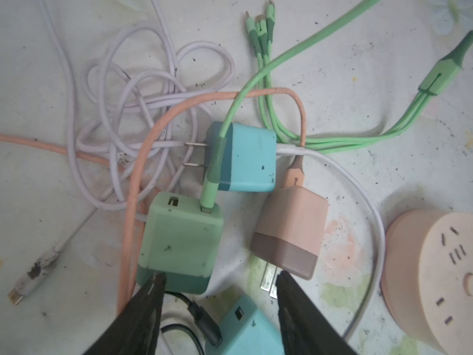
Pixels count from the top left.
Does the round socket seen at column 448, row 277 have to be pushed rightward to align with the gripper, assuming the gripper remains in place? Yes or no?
no
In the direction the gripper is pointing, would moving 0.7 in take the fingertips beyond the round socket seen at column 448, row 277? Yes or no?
no
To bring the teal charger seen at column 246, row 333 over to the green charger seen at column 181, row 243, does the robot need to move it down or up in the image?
up
